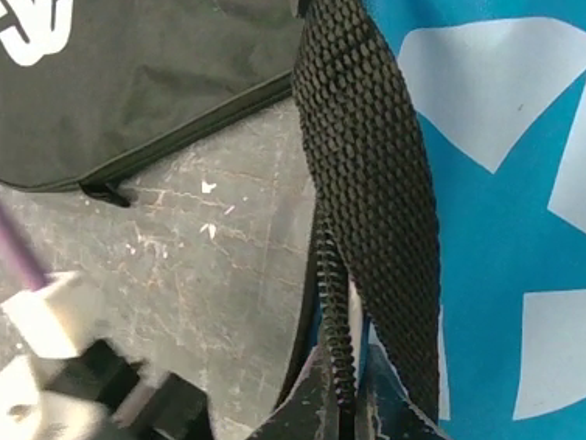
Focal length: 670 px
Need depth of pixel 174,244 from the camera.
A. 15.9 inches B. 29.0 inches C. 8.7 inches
A.
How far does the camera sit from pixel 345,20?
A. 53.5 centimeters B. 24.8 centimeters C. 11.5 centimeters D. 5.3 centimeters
C.
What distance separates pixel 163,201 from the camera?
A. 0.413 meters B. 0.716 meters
A.
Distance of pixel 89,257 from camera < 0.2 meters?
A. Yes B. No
B.
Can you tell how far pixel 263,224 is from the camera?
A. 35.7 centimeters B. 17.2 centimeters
A.
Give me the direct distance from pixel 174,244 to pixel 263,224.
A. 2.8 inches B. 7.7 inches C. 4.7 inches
A.
